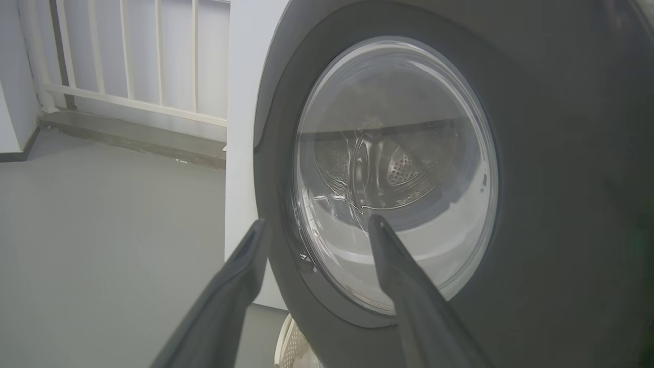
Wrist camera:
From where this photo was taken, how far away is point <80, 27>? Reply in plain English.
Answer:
The estimated depth of point <80, 27> from the camera is 106.5 cm.
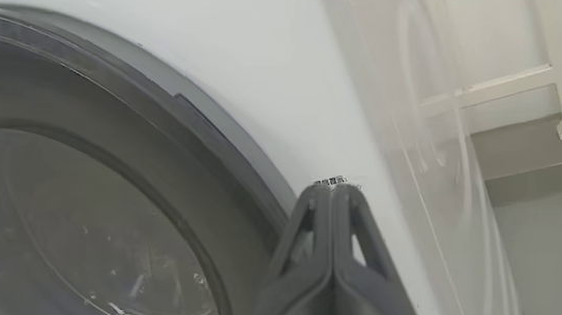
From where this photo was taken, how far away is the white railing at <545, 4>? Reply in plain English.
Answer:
The estimated depth of the white railing at <545, 4> from the camera is 88.2 cm.
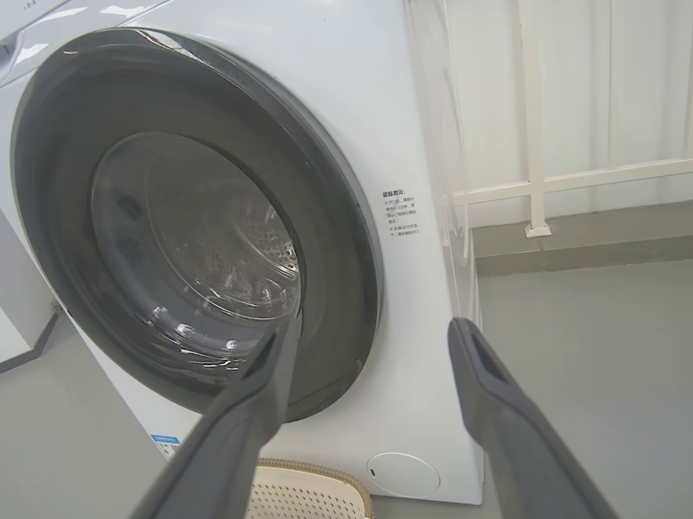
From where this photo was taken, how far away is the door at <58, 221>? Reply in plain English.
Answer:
The estimated depth of the door at <58, 221> from the camera is 47.3 cm.
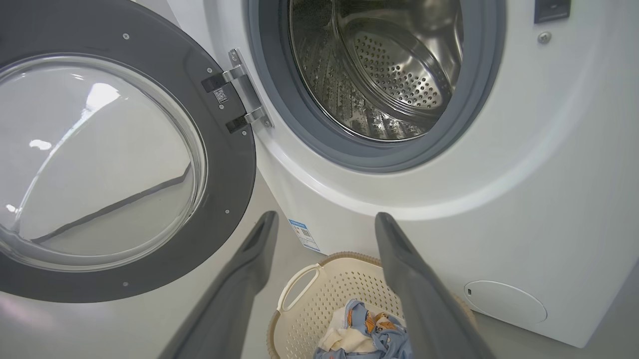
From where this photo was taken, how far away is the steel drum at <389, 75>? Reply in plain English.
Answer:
The estimated depth of the steel drum at <389, 75> from the camera is 54.8 cm.
